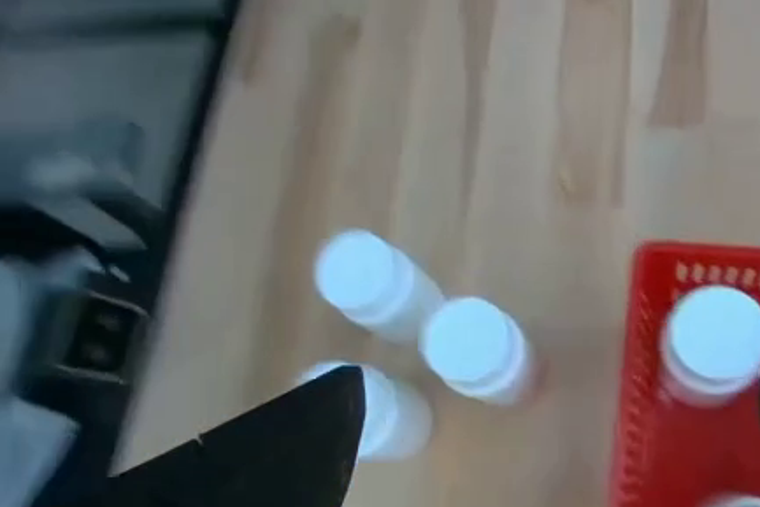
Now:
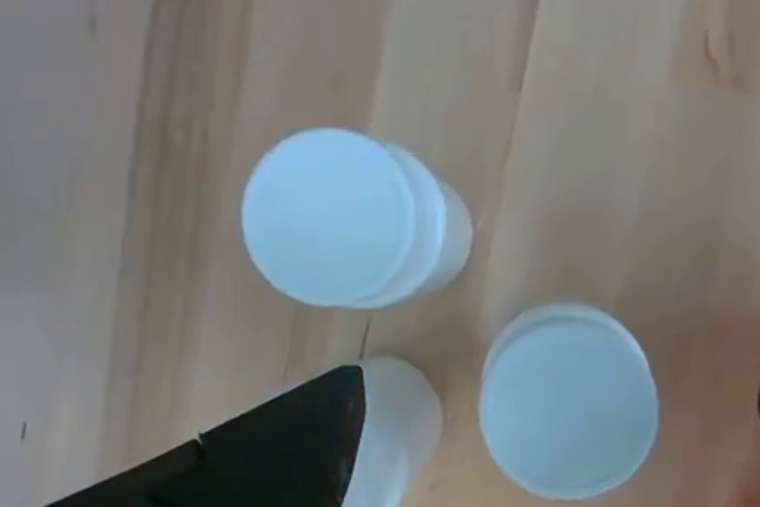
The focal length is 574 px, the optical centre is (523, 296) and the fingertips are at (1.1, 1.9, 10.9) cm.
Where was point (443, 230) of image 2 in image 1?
[412, 281]
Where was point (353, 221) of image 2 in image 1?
[366, 269]
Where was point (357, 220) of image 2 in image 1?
[368, 268]
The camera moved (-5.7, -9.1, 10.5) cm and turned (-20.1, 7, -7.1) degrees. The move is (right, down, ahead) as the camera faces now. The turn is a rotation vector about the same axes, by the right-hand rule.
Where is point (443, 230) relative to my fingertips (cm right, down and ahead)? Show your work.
In image 1: (412, 281)
Lens distortion: small
With the camera's turn undone = (412, 281) rotated by (20.1, -7, 7.1) degrees = (341, 44)
Disparity in y = 44 - 230 = -186 px
Pixels from centre = 44 - 296 = -252 px
Depth = (focal length · move down - pixels from centre · move ahead) / disparity = (574 · (-9.1) - (-252) · 10.5) / (-186) = (-5223.4 - (-2646)) / (-186) = -2577.4 / (-186) = 13.9 cm
Right of the camera = (x - centre x) · depth / focal length = (443 - 523) · 13.9 / 574 = -1.9 cm
Down from the camera = (y - centre y) · depth / focal length = (230 - 296) · 13.9 / 574 = -1.6 cm
Offset = (right, down, depth) - fingertips = (-1.9, -1.6, 13.9) - (1.1, 1.9, 10.9) = (-3.0, -3.5, 3.0) cm
Would closing now pinch that exact spot? no
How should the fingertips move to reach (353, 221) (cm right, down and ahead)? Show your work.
In image 1: (366, 269)
Lens distortion: small
With the camera's turn undone = (366, 269) rotated by (20.1, -7, 7.1) degrees = (287, 21)
Disparity in y = 21 - 221 = -200 px
Pixels from centre = 21 - 296 = -275 px
Depth = (focal length · move down - pixels from centre · move ahead) / disparity = (574 · (-9.1) - (-275) · 10.5) / (-200) = (-5223.4 - (-2887.5)) / (-200) = -2335.9 / (-200) = 11.7 cm
Right of the camera = (x - centre x) · depth / focal length = (353 - 523) · 11.7 / 574 = -3.5 cm
Down from the camera = (y - centre y) · depth / focal length = (221 - 296) · 11.7 / 574 = -1.5 cm
Offset = (right, down, depth) - fingertips = (-3.5, -1.5, 11.7) - (1.1, 1.9, 10.9) = (-4.6, -3.4, 0.8) cm
Would closing now pinch that exact spot? no
